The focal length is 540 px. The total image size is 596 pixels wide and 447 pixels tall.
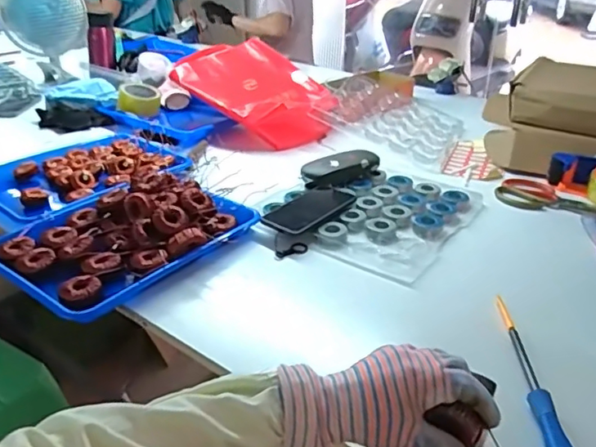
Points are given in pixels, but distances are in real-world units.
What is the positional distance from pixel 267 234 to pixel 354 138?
371 millimetres

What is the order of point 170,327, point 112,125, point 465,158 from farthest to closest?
point 112,125 > point 465,158 > point 170,327

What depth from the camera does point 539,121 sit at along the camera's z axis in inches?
40.61

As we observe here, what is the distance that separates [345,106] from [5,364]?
856 millimetres

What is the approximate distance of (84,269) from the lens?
0.705 m

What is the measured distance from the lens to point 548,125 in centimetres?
102.2

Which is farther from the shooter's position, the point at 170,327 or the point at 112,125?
the point at 112,125

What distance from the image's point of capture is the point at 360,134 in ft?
3.600

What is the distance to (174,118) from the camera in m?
1.339

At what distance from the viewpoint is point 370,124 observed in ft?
3.773

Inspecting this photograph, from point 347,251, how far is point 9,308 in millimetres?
1230

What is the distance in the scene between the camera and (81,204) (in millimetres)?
855

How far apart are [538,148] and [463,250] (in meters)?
0.360

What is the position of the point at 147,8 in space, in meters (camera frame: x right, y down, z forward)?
(-0.733, -1.049, 2.632)

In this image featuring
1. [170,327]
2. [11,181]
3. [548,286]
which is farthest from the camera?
[11,181]

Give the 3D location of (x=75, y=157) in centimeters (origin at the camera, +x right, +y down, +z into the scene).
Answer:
(-42.3, -12.6, 103.7)

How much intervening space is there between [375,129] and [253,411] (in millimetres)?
853

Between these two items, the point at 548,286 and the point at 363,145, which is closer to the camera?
the point at 548,286

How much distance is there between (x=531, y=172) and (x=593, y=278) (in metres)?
0.328

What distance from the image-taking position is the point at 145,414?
36.1cm

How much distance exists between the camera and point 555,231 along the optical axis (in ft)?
2.782

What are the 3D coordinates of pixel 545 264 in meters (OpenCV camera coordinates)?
(0.359, 0.059, 0.780)

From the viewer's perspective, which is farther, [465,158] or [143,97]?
[143,97]
